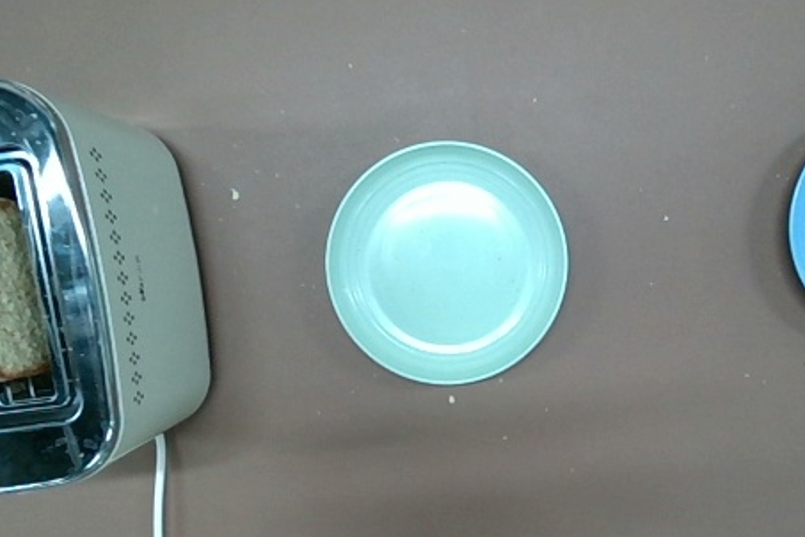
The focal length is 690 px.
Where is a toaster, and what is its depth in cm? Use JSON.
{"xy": [91, 180], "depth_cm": 42.5}
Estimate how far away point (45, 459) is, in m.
0.424
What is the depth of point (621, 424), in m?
0.606
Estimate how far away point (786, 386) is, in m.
0.601
